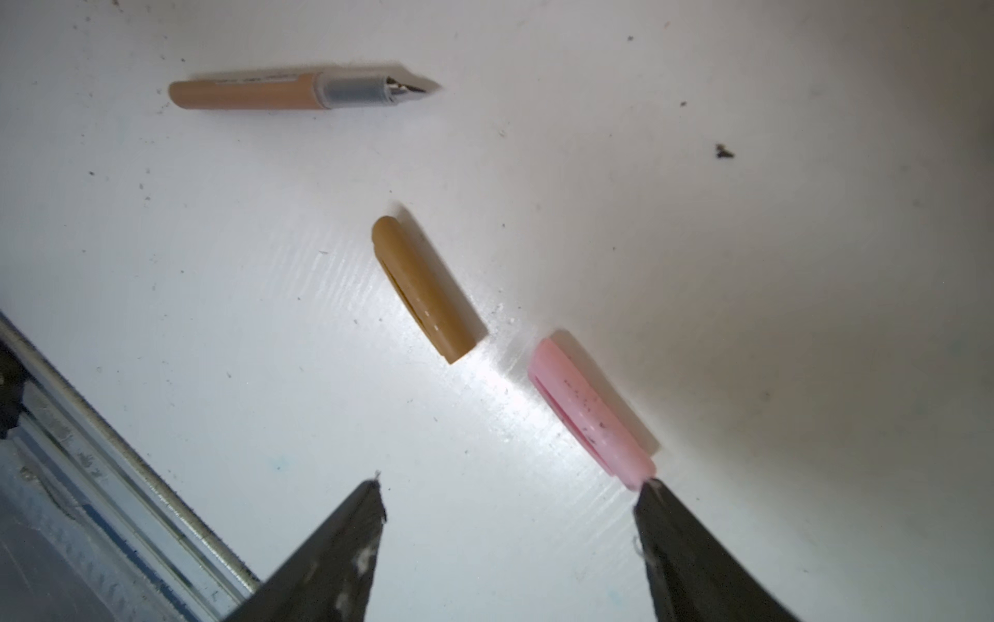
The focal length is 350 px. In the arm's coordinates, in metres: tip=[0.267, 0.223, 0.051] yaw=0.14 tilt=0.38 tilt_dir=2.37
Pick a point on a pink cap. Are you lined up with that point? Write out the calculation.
Pink cap: pixel (557, 379)
Spot straight below the gripper: (534, 420)
Gap right in the image ~ 0.009 m
Gap up in the image ~ 0.018 m
Image right, in the arm's axes = (cos(yaw), sin(yaw)) = (cos(0.14), sin(0.14)) = (0.990, 0.140)
Image up, in the arm's axes = (-sin(yaw), cos(yaw)) = (-0.140, 0.990)
Move = gap right * image right + gap up * image up = 0.009 * (0.990, 0.140) + 0.018 * (-0.140, 0.990) = (0.006, 0.019) m
Goal = tip + move = (0.267, 0.223) + (0.006, 0.019) = (0.273, 0.242) m
Length of the move = sqrt(0.006**2 + 0.019**2) = 0.01992 m
Lined up (within 0.02 m)? 0.01992 < 0.02, so yes
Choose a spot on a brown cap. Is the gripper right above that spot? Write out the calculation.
Brown cap: pixel (415, 283)
Spot straight below the gripper: (534, 420)
Gap right in the image ~ -0.045 m
Gap up in the image ~ 0.051 m
Image right, in the arm's axes = (cos(yaw), sin(yaw)) = (cos(0.14), sin(0.14)) = (0.990, 0.140)
Image up, in the arm's axes = (-sin(yaw), cos(yaw)) = (-0.140, 0.990)
Move = gap right * image right + gap up * image up = -0.045 * (0.990, 0.140) + 0.051 * (-0.140, 0.990) = (-0.052, 0.044) m
Goal = tip + move = (0.267, 0.223) + (-0.052, 0.044) = (0.215, 0.267) m
Length of the move = sqrt((-0.052)**2 + 0.044**2) = 0.068 m
Lined up (within 0.02 m)? 0.068 >= 0.02, so no
